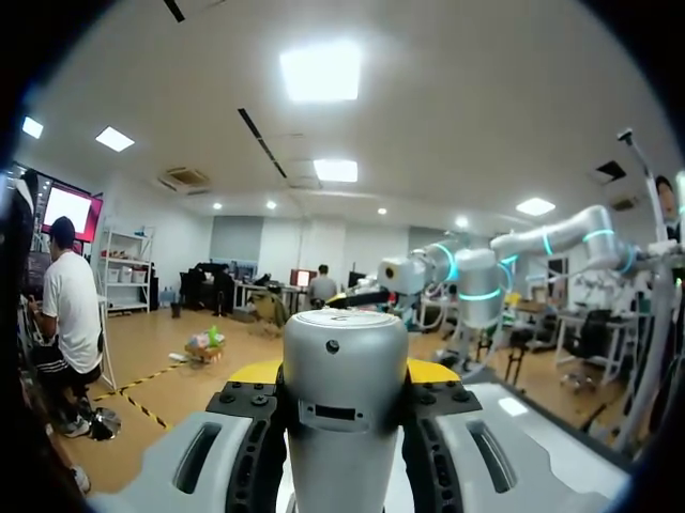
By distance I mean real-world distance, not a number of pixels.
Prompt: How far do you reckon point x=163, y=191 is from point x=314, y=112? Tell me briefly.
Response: The distance of point x=163, y=191 from point x=314, y=112 is about 3.90 meters.

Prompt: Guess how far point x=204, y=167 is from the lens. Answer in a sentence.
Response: In this image, the depth of point x=204, y=167 is roughly 2.84 meters.

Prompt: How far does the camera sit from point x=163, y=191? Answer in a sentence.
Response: The distance from the camera to point x=163, y=191 comes out to 3.43 meters.

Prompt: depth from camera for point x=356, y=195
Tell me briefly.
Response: The distance between the lens and point x=356, y=195 is 3.93 meters.

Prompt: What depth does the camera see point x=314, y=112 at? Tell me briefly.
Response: The range from the camera to point x=314, y=112 is 1.88 meters.

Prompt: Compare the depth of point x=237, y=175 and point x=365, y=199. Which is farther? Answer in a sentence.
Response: Comparing how far point x=237, y=175 and point x=365, y=199 are from the camera, the farther is point x=365, y=199.

